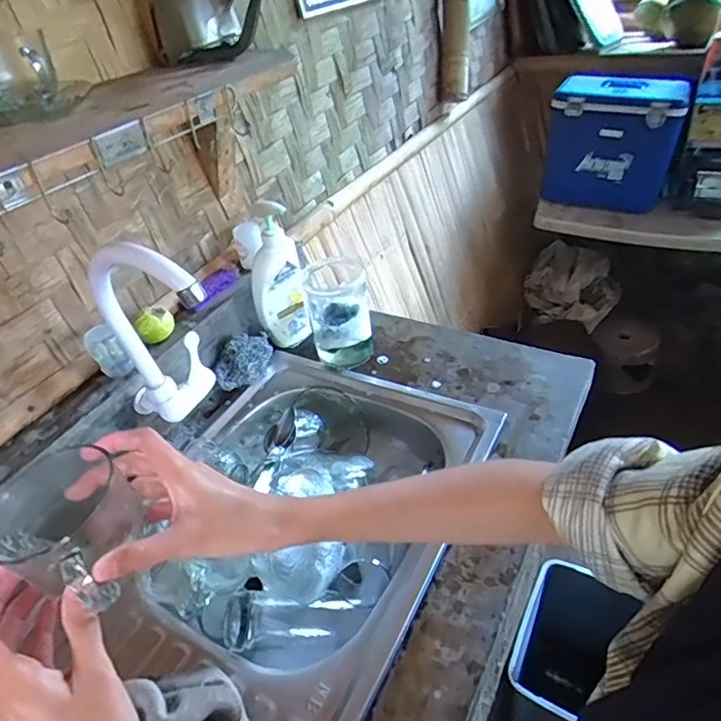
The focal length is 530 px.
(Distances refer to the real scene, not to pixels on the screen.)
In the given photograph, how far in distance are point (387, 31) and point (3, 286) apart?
1.089 m

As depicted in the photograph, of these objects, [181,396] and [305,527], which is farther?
[181,396]

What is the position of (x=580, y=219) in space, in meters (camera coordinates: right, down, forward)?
(0.698, -0.447, 1.681)

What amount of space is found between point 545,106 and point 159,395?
1610 mm

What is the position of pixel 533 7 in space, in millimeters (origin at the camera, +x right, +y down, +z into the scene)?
(643, -1313, 1974)

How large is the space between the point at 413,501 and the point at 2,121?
0.549 meters

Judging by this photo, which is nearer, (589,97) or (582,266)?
(589,97)

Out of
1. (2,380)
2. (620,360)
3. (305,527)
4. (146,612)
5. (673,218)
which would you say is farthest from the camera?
(620,360)

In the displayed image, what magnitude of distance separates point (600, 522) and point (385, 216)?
1106 mm

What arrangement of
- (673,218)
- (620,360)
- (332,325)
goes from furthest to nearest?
(620,360), (673,218), (332,325)

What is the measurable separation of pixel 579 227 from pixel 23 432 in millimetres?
1580

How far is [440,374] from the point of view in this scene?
2.687 ft

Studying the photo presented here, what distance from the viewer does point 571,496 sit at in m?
0.352

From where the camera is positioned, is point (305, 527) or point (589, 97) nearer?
point (305, 527)

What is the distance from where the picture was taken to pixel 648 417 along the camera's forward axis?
195.9 cm

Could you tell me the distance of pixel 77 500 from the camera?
1.195ft

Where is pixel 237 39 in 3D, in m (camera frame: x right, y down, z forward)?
(-0.177, -0.462, 0.763)

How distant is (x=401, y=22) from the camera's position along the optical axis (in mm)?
1346

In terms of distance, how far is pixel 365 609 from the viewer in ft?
2.035

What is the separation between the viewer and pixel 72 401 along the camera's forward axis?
0.708 metres

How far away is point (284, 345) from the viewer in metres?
0.927

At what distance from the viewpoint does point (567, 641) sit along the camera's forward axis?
4.156 ft

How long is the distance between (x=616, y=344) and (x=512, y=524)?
1724 mm
